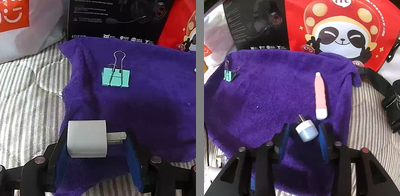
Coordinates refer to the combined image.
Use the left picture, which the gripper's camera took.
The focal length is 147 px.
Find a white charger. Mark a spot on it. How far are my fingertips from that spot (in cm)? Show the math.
Where the fingertips would meet: pixel (97, 132), depth ≈ 13.1 cm
White charger: pixel (86, 139), depth ≈ 9.8 cm
Forward = object depth − fingertip depth = 9.8 − 13.1 = -3.3 cm
Right of the fingertips ≈ -0.7 cm
Down from the fingertips ≈ -0.4 cm
Distance = √(forward² + right² + down²) = √((-3.3)² + (-0.7)² + (-0.4)²) = 3.4 cm
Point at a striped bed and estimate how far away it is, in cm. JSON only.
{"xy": [4, 110], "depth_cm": 17.7}
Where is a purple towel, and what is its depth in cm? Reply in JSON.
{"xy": [159, 110], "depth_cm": 21.0}
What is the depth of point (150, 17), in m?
0.260
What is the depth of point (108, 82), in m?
0.220
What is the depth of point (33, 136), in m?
0.165
